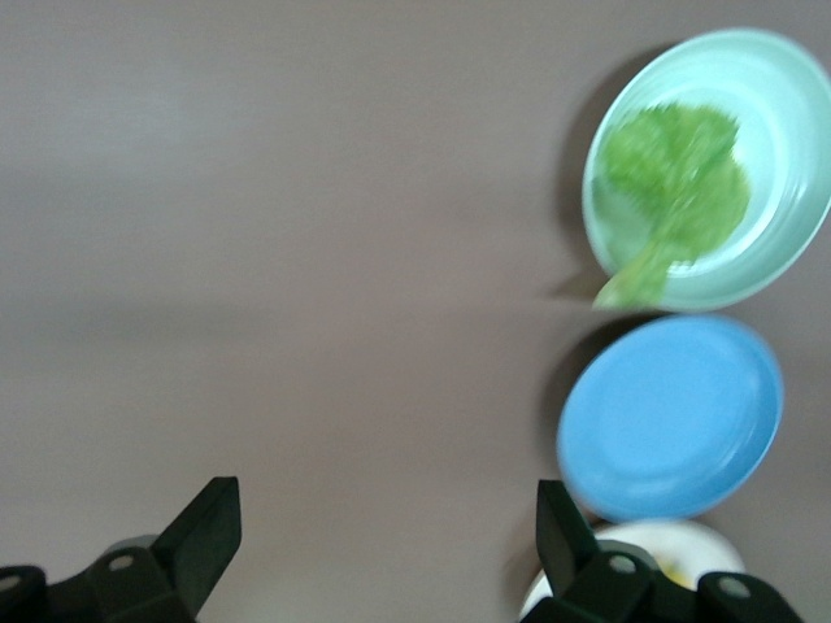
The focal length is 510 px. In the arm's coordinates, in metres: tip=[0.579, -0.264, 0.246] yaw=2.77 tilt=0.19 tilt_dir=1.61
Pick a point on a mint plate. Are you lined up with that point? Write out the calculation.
Mint plate: at (784, 91)
Spot straight below the gripper: (382, 312)
Error right in the picture ≈ 0.301 m
Error up in the picture ≈ 0.162 m
Picture right, in the arm's axes = (cos(yaw), sin(yaw)) = (cos(2.77), sin(2.77)) = (-0.932, 0.363)
Picture up, in the arm's axes = (-sin(yaw), cos(yaw)) = (-0.363, -0.932)
Move = error right × picture right + error up × picture up = 0.301 × (-0.932, 0.363) + 0.162 × (-0.363, -0.932) = (-0.339, -0.042) m
Goal = tip + move = (0.579, -0.264) + (-0.339, -0.042) = (0.240, -0.306) m
Length of the move = √((-0.339)² + (-0.042)²) = 0.342 m
Lined up (within 0.02 m)? 0.342 ≥ 0.02, so no
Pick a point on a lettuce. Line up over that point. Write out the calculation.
Lettuce: at (677, 183)
Spot straight below the gripper: (382, 312)
Error right in the picture ≈ 0.226 m
Error up in the picture ≈ 0.098 m
Picture right, in the arm's axes = (cos(yaw), sin(yaw)) = (cos(2.77), sin(2.77)) = (-0.932, 0.363)
Picture up, in the arm's axes = (-sin(yaw), cos(yaw)) = (-0.363, -0.932)
Move = error right × picture right + error up × picture up = 0.226 × (-0.932, 0.363) + 0.098 × (-0.363, -0.932) = (-0.246, -0.009) m
Goal = tip + move = (0.579, -0.264) + (-0.246, -0.009) = (0.333, -0.273) m
Length of the move = √((-0.246)² + (-0.009)²) = 0.246 m
Already lined up (within 0.02 m)? 0.246 ≥ 0.02, so no
